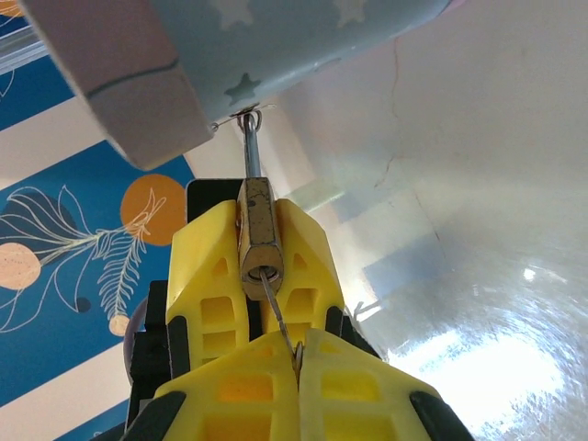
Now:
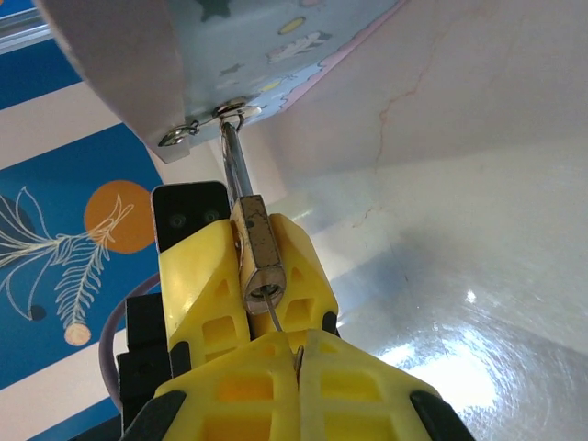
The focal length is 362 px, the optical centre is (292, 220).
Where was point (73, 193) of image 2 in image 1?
[109, 189]
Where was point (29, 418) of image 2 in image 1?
[82, 404]
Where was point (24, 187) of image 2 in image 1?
[64, 186]
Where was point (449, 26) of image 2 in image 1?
out of view
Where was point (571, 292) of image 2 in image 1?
out of view
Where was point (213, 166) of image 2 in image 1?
[242, 155]
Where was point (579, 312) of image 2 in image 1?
out of view
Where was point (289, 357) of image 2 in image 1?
on the gripper
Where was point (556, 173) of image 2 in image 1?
out of view
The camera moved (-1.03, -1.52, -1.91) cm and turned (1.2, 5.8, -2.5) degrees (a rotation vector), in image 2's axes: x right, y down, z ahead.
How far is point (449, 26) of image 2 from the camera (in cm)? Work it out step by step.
Same point in image 1: out of view, so can't triangulate
Estimated depth ≈ 8.2 cm
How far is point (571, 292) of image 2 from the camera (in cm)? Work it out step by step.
Same point in image 1: out of view, so can't triangulate
Estimated depth ≈ 8.3 cm
